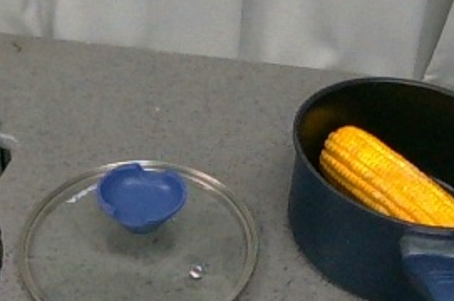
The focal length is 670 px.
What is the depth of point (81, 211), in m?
0.511
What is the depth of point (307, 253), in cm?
47.7
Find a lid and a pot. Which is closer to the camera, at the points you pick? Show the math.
Lid: at (148, 280), depth ~ 45.7 cm
Pot: at (404, 265), depth ~ 38.8 cm
Depths: 38.8 < 45.7
Answer: pot
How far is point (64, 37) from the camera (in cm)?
73.9
